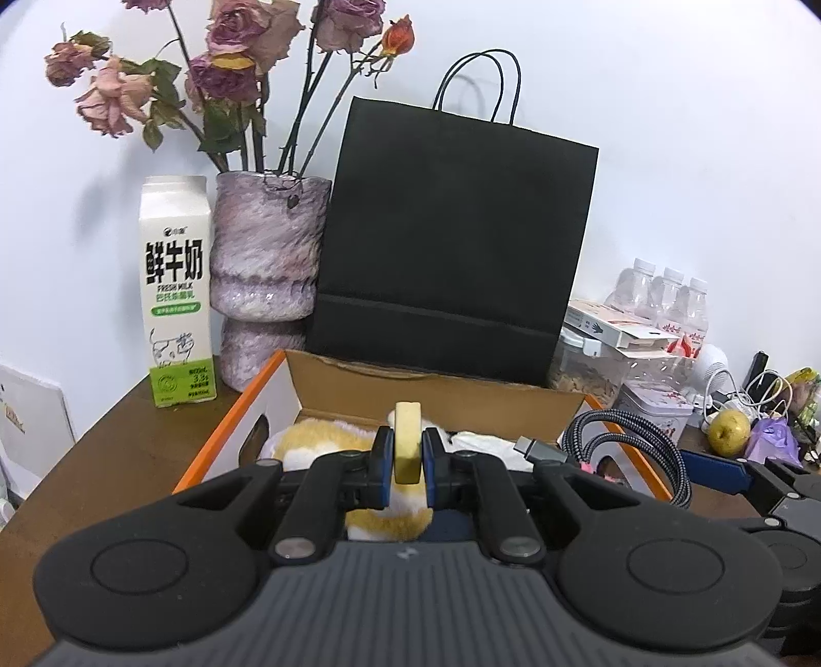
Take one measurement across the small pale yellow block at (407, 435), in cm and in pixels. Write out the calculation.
Real size ≈ 3.0 cm
Opposite edges: (407, 402), (407, 484)
Size in pixels = 484 - 402 = 82 px
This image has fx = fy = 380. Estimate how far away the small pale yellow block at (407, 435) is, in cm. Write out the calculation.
Depth = focal length × real size / size in pixels = 380 × 3.0 / 82 = 13.9 cm
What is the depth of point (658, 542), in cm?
5.2
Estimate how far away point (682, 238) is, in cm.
46.3
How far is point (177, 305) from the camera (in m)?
0.32
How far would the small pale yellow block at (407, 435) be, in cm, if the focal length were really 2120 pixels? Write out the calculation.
Depth = focal length × real size / size in pixels = 2120 × 3.0 / 82 = 77.6 cm
